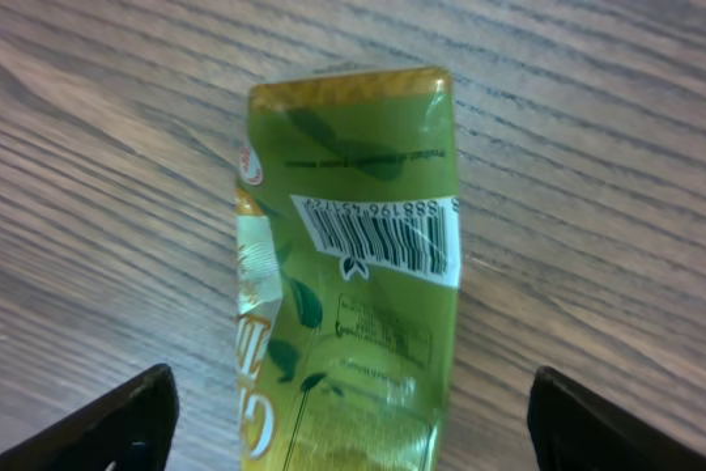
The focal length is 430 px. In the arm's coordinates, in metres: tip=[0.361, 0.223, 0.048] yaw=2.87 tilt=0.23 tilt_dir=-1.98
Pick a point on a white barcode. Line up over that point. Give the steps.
White barcode: at (399, 234)
Spot straight below the gripper: (348, 366)
Gap right in the picture: about 0.011 m
Gap up in the picture: about 0.034 m
Picture right, in the arm's axes = (cos(yaw), sin(yaw)) = (cos(2.87), sin(2.87)) = (-0.963, 0.268)
Picture up, in the arm's axes = (-sin(yaw), cos(yaw)) = (-0.268, -0.963)
Move = gap right * picture right + gap up * picture up = 0.011 * (-0.963, 0.268) + 0.034 * (-0.268, -0.963) = (-0.020, -0.030) m
Goal = tip + move = (0.361, 0.223) + (-0.020, -0.030) = (0.341, 0.193) m
Distance to move = sqrt((-0.020)^2 + (-0.030)^2) = 0.036 m
Lined up already (within 0.02 m)? 0.036 >= 0.02, so no
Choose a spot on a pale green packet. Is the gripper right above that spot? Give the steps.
Pale green packet: at (349, 182)
Spot straight below the gripper: (348, 366)
Gap right in the picture: about 0.000 m
Gap up in the picture: about 0.046 m
Picture right, in the arm's axes = (cos(yaw), sin(yaw)) = (cos(2.87), sin(2.87)) = (-0.963, 0.268)
Picture up, in the arm's axes = (-sin(yaw), cos(yaw)) = (-0.268, -0.963)
Move = gap right * picture right + gap up * picture up = 0.000 * (-0.963, 0.268) + 0.046 * (-0.268, -0.963) = (-0.012, -0.044) m
Goal = tip + move = (0.361, 0.223) + (-0.012, -0.044) = (0.349, 0.179) m
Distance to move = sqrt((-0.012)^2 + (-0.044)^2) = 0.046 m
Lined up (within 0.02 m)? 0.046 >= 0.02, so no
